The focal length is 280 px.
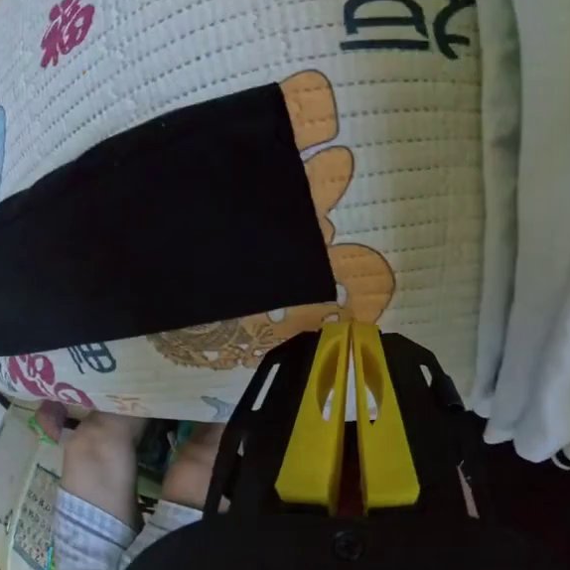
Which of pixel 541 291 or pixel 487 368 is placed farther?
pixel 487 368

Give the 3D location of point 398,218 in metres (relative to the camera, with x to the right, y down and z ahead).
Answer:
(0.063, -0.039, 0.150)

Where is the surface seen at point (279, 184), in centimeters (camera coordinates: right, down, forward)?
(-0.4, -5.4, 14.8)

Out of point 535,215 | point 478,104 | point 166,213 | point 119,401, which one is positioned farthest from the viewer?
point 119,401

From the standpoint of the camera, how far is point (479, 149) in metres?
0.122

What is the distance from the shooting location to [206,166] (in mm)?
146

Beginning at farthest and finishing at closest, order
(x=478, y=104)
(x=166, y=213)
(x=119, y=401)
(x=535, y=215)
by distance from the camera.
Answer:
(x=119, y=401), (x=166, y=213), (x=478, y=104), (x=535, y=215)

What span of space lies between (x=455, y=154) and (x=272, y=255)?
119 mm

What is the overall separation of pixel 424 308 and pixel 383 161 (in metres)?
0.106

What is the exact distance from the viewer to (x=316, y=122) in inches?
5.10

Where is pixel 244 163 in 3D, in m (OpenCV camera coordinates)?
(-0.023, -0.063, 0.143)

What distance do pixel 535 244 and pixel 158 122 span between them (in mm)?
187

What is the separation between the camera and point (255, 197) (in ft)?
0.503

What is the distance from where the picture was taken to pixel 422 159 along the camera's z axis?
0.130 m

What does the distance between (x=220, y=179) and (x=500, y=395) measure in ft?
0.667

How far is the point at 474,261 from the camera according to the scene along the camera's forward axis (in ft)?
0.508

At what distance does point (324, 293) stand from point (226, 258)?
0.217ft

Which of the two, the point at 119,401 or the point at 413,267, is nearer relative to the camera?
the point at 413,267

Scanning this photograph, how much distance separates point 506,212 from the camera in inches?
4.48

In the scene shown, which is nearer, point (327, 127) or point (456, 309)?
point (327, 127)

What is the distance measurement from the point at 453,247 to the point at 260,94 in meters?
0.138

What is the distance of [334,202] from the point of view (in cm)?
15.1

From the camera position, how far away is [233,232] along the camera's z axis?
166 millimetres
